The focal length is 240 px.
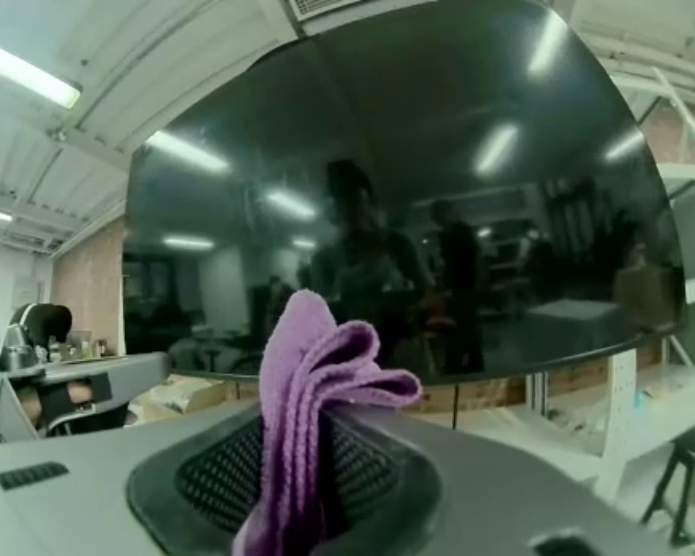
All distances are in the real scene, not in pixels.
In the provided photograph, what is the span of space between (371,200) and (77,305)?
13.635ft

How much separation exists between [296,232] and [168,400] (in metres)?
0.908

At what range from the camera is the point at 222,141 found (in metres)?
0.434

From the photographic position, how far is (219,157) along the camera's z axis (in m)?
0.432

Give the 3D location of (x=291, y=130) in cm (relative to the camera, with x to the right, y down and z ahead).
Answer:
(-9.2, -27.3, 39.7)

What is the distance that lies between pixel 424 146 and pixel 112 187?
345.4 centimetres

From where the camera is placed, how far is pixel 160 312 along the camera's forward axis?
0.446 metres

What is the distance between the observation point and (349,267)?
36.2 cm

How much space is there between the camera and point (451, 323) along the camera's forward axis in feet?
1.075

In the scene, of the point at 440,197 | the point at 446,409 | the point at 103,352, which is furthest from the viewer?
the point at 103,352

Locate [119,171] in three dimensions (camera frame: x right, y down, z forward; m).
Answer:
(-2.163, -1.096, 1.590)

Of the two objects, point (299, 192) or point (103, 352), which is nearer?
point (299, 192)

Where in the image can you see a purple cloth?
(312, 358)

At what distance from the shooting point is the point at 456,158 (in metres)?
0.335

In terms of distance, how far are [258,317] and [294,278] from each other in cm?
9.7

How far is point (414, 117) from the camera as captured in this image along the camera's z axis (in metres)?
0.351

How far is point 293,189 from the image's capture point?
0.389 meters

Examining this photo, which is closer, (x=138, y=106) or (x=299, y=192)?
(x=299, y=192)
